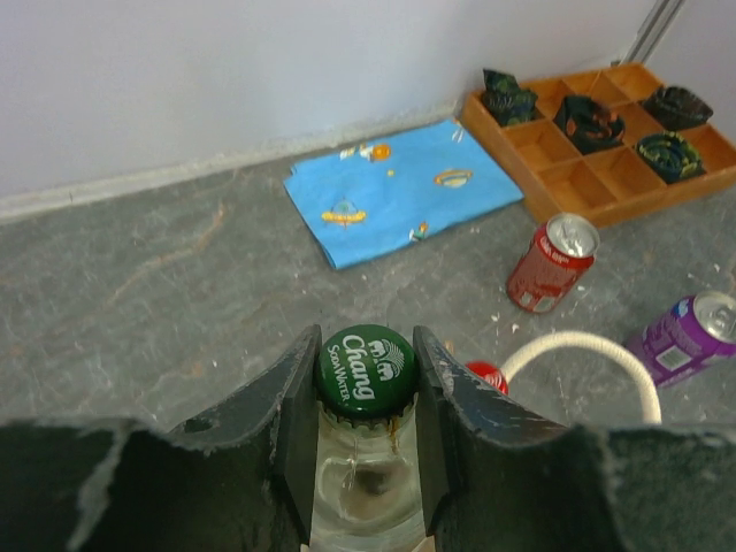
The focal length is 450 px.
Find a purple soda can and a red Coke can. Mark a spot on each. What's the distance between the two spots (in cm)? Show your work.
Purple soda can: pixel (694, 336), depth ≈ 41.1 cm
Red Coke can: pixel (560, 255), depth ≈ 44.0 cm
Difference across the image ≈ 13.6 cm
Depth difference = 44.0 − 41.1 = 2.9 cm
Distance = √(difference across the image² + depth difference²) = √(13.6² + 2.9²) = 13.9 cm
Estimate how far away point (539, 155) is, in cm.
67.3
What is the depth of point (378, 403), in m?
0.10
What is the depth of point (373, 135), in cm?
66.1
